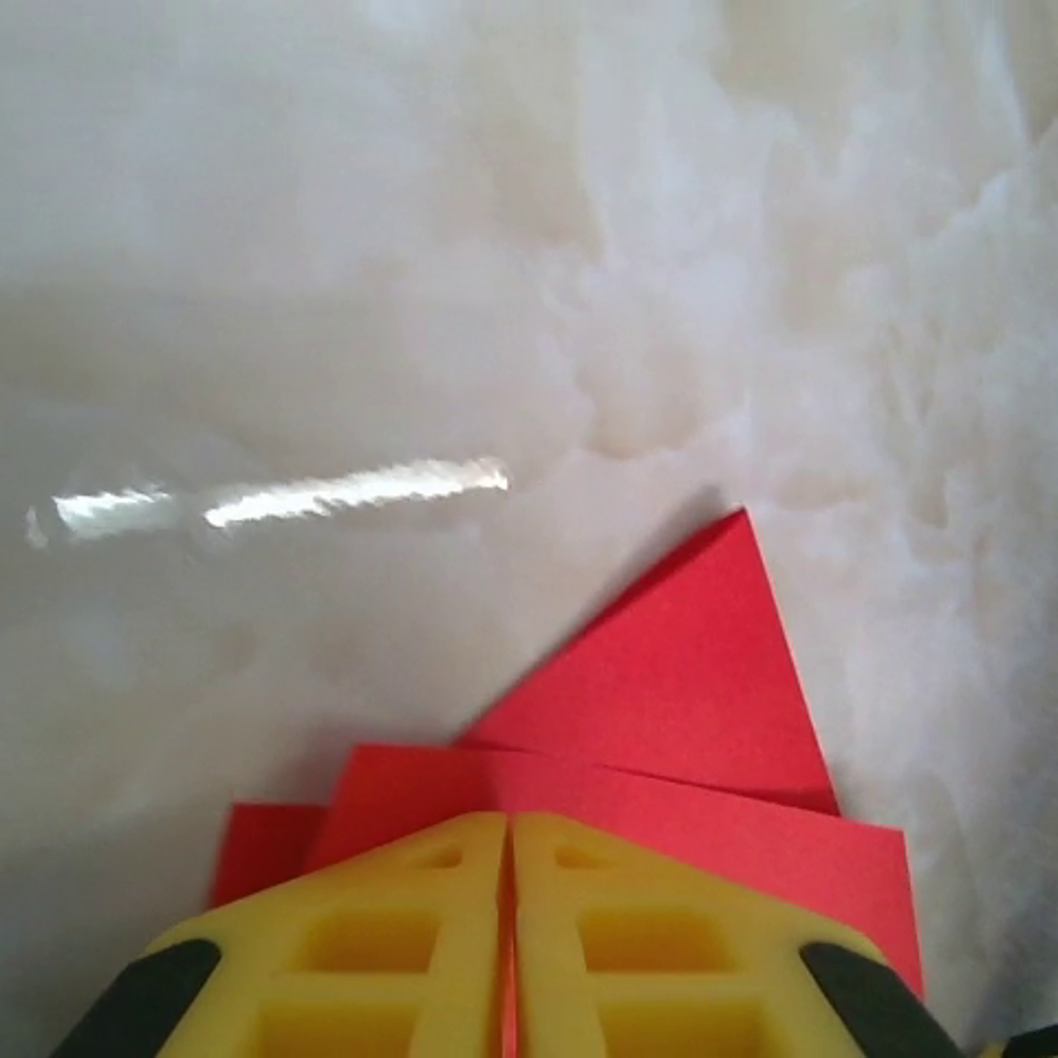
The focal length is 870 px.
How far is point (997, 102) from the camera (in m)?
0.15
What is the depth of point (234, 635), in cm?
7.5
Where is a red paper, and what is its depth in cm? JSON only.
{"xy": [679, 684], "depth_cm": 10.6}
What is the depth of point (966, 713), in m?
0.16
